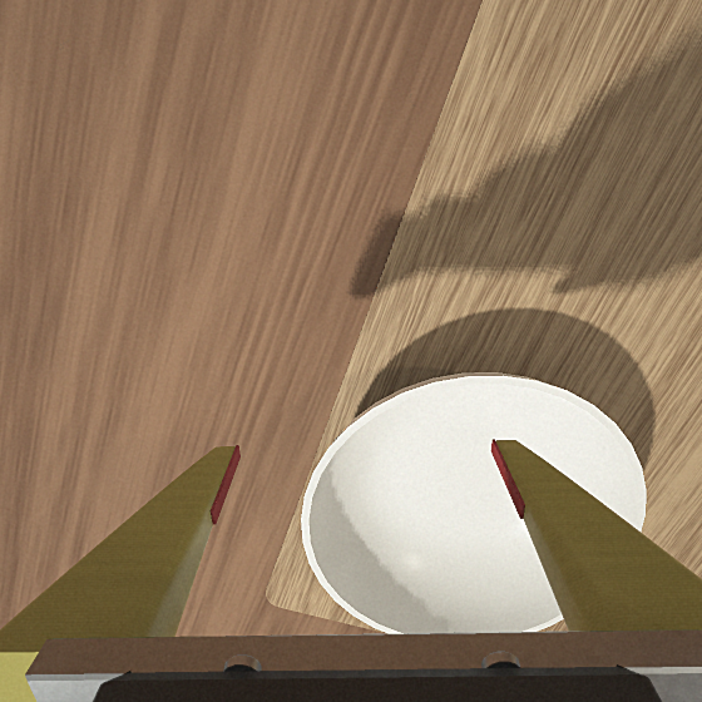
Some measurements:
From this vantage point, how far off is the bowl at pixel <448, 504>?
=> 21.7 cm
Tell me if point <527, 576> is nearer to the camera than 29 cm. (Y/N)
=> Y
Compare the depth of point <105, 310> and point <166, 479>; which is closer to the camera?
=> point <105, 310>
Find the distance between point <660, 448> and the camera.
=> 20.9 cm
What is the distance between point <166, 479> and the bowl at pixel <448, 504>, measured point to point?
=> 12.9 cm
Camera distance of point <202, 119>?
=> 16.2 cm
